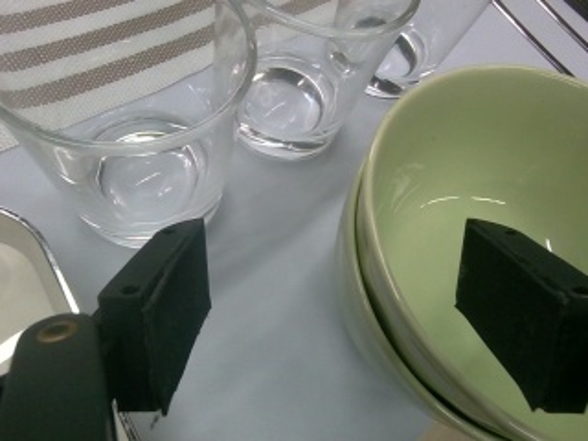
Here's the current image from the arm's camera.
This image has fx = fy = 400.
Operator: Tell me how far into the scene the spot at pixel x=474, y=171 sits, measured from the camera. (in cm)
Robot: roughly 16.7 centimeters
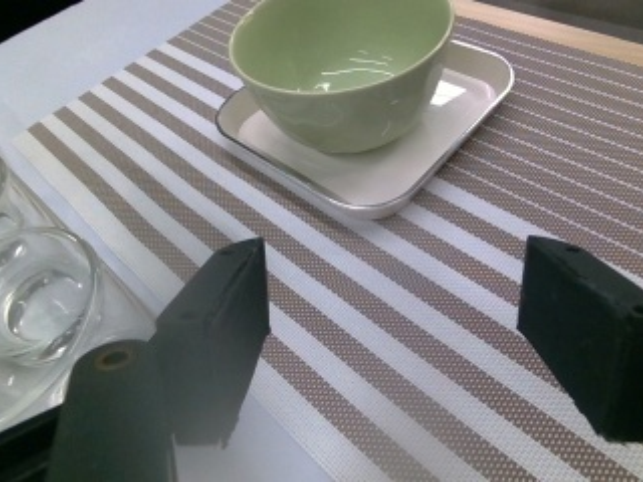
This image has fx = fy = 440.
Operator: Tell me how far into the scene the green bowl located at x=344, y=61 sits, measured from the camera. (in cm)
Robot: roughly 28.7 centimeters
